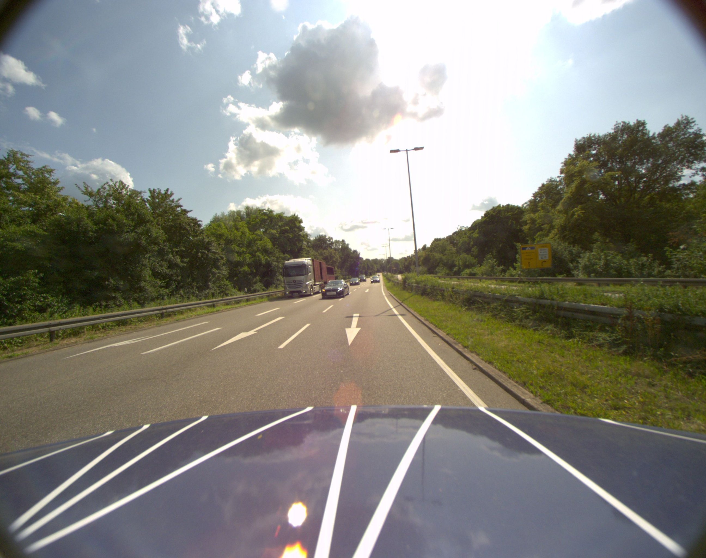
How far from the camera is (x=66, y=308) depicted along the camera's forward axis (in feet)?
34.6

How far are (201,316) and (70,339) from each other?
509cm

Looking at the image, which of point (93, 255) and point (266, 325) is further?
point (93, 255)

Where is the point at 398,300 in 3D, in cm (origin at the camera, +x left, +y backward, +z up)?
(-267, -1519, -118)

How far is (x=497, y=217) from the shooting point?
58.6m

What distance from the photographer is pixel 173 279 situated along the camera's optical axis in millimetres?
16568

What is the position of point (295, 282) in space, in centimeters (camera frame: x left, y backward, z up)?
(571, -2401, -6)

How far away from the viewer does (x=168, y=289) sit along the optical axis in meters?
16.4

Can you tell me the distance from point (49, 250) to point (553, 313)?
58.3ft

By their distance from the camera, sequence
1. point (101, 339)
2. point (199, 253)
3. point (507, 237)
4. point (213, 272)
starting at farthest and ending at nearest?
point (507, 237)
point (213, 272)
point (199, 253)
point (101, 339)

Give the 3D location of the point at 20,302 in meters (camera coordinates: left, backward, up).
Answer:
(12.36, -9.17, -0.78)

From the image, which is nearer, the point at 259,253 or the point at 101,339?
the point at 101,339

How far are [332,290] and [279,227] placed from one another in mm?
26899

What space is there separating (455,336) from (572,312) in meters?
2.27

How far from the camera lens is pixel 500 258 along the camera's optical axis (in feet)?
189

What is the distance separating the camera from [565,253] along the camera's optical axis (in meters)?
23.2

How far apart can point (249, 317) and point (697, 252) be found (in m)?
24.7

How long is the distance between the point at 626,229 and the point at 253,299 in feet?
118

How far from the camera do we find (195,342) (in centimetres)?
748

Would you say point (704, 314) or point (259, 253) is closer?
point (704, 314)

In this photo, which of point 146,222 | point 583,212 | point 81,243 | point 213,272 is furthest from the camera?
point 583,212

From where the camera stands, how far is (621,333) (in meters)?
3.71

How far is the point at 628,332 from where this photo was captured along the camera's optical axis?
3490mm
